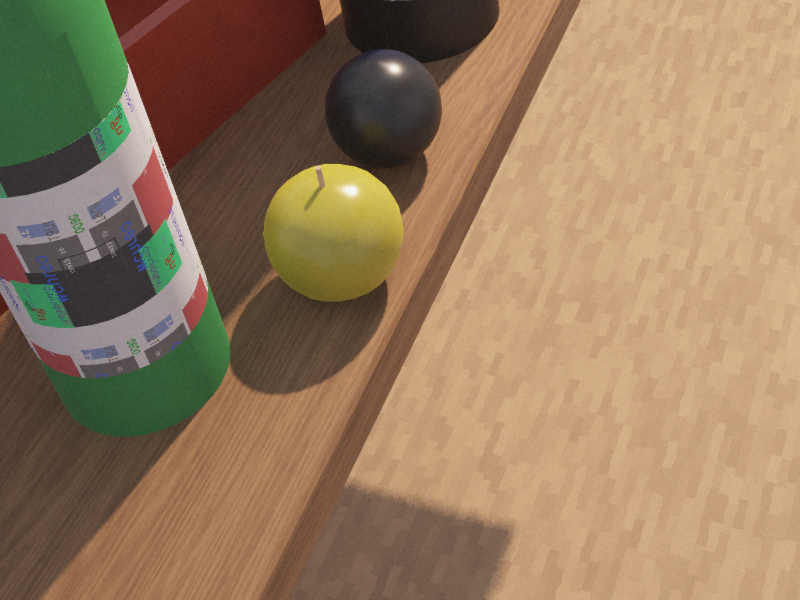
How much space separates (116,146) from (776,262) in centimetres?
114.8

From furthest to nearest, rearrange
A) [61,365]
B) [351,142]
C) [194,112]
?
[194,112]
[351,142]
[61,365]

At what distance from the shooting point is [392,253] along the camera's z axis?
0.50 meters

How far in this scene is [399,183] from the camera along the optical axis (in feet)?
1.88

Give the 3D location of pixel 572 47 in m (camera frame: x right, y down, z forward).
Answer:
(0.255, -0.373, 1.740)

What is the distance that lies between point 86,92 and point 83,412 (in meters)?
0.16

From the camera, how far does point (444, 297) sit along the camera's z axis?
1.44m

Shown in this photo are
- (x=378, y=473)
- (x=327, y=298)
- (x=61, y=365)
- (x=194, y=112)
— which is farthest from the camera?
(x=378, y=473)

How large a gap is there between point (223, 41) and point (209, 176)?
0.07 meters

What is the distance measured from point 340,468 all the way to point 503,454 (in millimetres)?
808

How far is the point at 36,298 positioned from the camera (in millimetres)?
429

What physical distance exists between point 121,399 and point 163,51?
0.19 meters

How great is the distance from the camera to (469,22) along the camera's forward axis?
0.63 m

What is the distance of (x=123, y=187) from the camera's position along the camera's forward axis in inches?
16.12

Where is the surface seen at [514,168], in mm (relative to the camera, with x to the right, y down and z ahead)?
(154, -176, 1580)

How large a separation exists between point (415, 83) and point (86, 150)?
0.20 m

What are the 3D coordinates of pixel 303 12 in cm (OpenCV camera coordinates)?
(-5.3, -15.7, 64.2)

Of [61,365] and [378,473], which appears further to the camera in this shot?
[378,473]

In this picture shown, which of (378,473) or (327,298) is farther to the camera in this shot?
(378,473)

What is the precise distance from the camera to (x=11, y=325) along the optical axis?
21.40 inches

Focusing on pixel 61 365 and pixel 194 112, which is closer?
pixel 61 365

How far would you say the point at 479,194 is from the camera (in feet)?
1.94

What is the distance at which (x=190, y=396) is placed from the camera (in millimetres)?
488
